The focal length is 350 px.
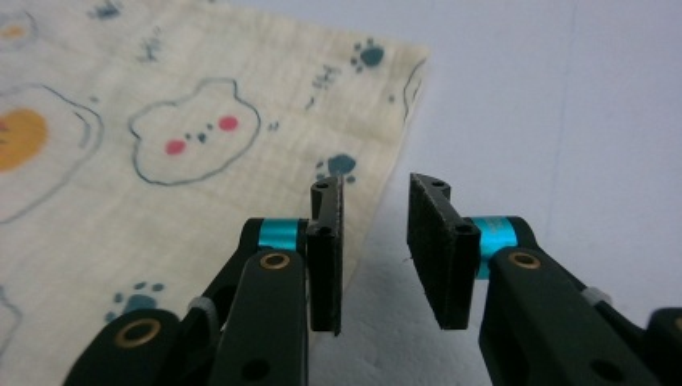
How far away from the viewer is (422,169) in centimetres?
13.6

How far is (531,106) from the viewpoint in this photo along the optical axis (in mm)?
152

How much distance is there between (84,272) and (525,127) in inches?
6.87

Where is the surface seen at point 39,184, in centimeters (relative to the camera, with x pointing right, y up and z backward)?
(-11.6, 0.3, -13.4)

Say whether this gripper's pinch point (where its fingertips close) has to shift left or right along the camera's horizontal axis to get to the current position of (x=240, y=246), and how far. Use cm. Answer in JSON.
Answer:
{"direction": "left", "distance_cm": 3.1}

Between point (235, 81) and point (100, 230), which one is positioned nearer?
point (100, 230)

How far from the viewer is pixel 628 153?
0.14 m

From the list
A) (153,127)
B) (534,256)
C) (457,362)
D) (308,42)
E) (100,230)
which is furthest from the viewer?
(308,42)

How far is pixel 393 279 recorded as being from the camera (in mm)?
115

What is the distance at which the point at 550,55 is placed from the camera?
168 mm

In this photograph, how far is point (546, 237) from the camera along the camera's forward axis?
0.12m

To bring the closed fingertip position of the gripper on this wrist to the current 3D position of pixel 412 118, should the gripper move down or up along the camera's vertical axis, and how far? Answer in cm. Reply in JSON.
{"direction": "up", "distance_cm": 3.8}

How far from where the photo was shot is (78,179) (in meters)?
0.14

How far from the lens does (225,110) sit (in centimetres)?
15.2

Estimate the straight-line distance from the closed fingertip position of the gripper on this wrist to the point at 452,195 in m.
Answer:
0.04

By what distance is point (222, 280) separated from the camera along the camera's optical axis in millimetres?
69

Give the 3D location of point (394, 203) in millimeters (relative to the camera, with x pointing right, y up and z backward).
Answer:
(20, -4, -128)

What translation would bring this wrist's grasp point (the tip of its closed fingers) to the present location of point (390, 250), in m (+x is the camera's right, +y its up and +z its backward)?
(0.008, -0.013, -0.007)

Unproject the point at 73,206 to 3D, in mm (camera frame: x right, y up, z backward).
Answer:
(-99, -5, -129)

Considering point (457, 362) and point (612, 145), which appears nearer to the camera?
point (457, 362)

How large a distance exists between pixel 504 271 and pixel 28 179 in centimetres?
16.9

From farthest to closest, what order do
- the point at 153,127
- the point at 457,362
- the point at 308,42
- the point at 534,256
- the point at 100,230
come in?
1. the point at 308,42
2. the point at 153,127
3. the point at 100,230
4. the point at 457,362
5. the point at 534,256

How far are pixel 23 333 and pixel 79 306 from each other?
0.02m

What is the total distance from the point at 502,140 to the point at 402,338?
89 millimetres

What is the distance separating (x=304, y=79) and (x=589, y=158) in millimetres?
124

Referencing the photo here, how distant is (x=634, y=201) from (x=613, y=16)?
0.381ft

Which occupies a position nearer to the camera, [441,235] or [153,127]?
[441,235]
